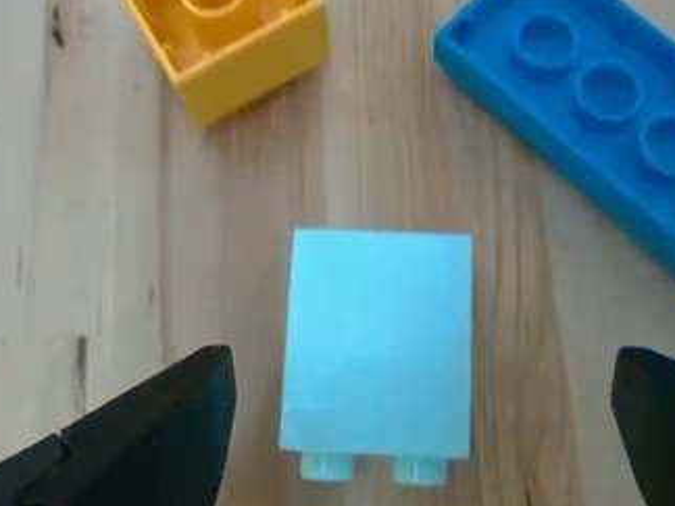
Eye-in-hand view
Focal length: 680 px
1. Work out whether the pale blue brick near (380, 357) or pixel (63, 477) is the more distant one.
the pale blue brick near (380, 357)
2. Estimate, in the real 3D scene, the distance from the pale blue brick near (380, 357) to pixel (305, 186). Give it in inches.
~1.7 in
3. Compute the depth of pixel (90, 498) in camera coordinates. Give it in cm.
~6.3 cm
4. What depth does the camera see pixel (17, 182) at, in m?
~0.145 m
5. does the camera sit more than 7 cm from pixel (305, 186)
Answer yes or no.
yes
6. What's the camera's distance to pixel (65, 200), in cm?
~14.3 cm
